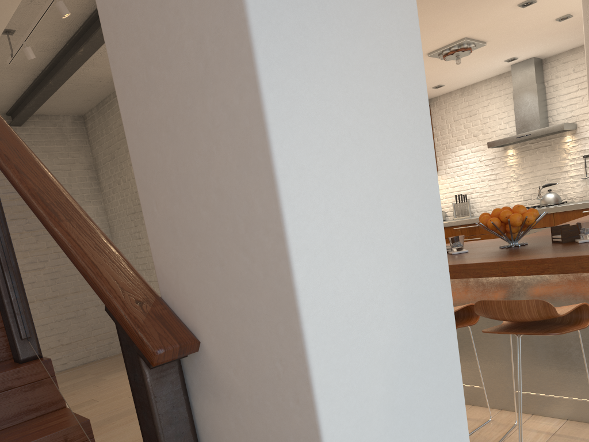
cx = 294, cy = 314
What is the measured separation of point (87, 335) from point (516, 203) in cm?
722

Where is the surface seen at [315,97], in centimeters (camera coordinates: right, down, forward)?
(3, -35, 80)

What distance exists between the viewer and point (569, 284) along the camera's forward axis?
8.08 ft

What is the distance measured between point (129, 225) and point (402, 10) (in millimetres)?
5597

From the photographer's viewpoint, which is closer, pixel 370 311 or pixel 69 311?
pixel 370 311

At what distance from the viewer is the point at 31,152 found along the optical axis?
1.44 meters

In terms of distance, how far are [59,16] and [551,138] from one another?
601 cm

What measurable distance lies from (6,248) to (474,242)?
283cm

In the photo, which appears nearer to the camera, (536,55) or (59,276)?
(59,276)

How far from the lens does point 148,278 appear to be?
19.8 feet

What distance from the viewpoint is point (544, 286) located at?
255cm

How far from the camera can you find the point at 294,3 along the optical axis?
0.77 m

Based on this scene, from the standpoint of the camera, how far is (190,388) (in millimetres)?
1109

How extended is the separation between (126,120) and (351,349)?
656 mm

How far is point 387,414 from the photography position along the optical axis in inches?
36.8

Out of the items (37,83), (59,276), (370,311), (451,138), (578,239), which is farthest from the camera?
(451,138)

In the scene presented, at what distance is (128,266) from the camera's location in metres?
1.15

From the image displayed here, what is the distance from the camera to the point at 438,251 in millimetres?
1047

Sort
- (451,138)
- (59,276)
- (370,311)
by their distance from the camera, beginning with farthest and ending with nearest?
(451,138), (59,276), (370,311)

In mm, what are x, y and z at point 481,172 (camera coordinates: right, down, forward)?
(2805, -2135, 7536)

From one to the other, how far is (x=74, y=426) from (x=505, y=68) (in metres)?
7.23

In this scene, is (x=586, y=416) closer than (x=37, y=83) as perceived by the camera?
Yes

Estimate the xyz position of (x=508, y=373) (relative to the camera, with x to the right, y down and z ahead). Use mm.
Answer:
(1196, 332, 2808)
